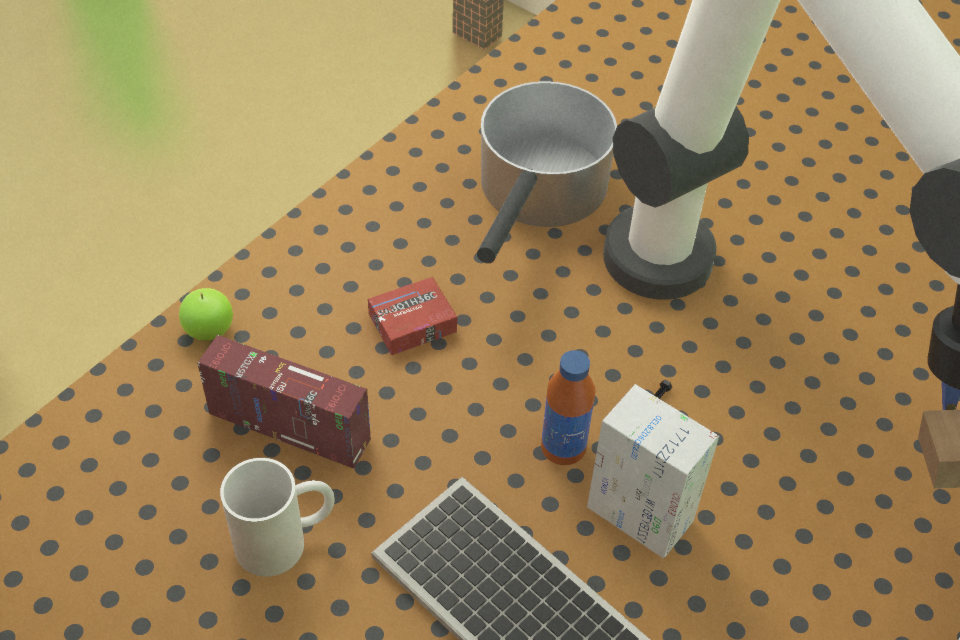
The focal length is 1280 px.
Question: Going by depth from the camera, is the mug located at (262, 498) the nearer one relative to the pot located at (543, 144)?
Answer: yes

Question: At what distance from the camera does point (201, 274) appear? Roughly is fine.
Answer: 255 cm

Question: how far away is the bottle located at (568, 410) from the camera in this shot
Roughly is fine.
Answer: 131 cm

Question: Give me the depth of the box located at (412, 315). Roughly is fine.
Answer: 147 cm

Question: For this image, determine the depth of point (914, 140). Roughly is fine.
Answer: 108 cm

